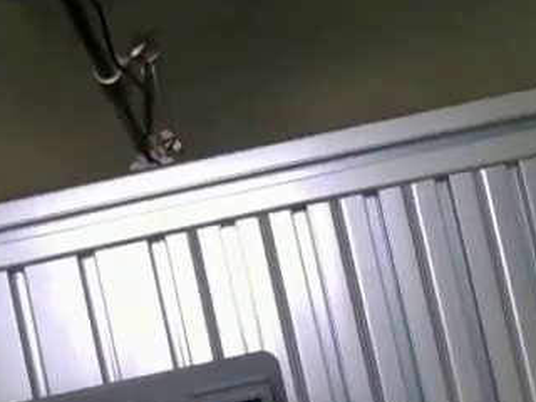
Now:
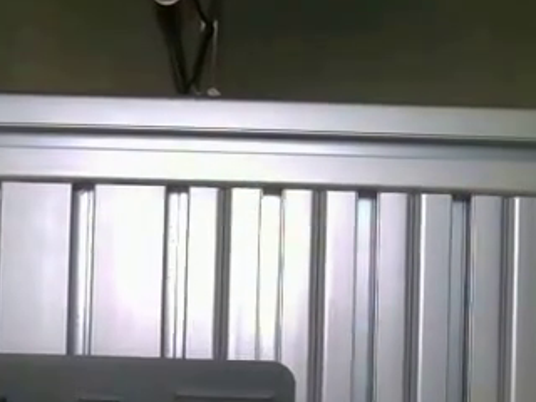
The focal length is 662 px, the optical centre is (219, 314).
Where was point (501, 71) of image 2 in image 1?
[420, 44]
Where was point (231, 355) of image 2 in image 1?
[226, 354]
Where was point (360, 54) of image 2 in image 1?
[290, 60]
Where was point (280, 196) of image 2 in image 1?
[234, 226]
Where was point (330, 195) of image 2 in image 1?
[271, 216]
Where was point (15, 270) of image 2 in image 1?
[50, 330]
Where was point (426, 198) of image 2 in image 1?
[344, 201]
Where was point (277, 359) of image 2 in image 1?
[261, 348]
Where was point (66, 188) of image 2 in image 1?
[72, 259]
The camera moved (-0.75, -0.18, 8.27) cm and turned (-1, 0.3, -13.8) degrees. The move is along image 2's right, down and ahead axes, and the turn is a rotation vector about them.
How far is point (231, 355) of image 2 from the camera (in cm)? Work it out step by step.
In image 1: (226, 354)
Lens distortion: small
With the camera's turn undone = (226, 354) rotated by (1, -0.3, 13.8) degrees = (214, 343)
Disparity in x = 214 - 231 = -17 px
Pixels from centre = 214 - 219 = -5 px
Depth = (focal length · move right - pixels from centre · move ahead) / disparity = (662 · (-0.75) - (-5) · 8.27) / (-17) = (-496.5 - (-41.35)) / (-17) = -455.15 / (-17) = 26.8 cm
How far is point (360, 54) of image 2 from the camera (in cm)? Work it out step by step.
In image 1: (290, 60)
Lens distortion: small
With the camera's turn undone = (290, 60) rotated by (1, -0.3, 13.8) degrees = (347, 71)
Disparity in y = 71 - 54 = 17 px
Pixels from centre = 71 - 314 = -243 px
Depth = (focal length · move down - pixels from centre · move ahead) / disparity = (662 · (-0.18) - (-243) · 8.27) / 17 = (-119.16 - (-2009.61)) / 17 = 1890.45 / 17 = 111.2 cm
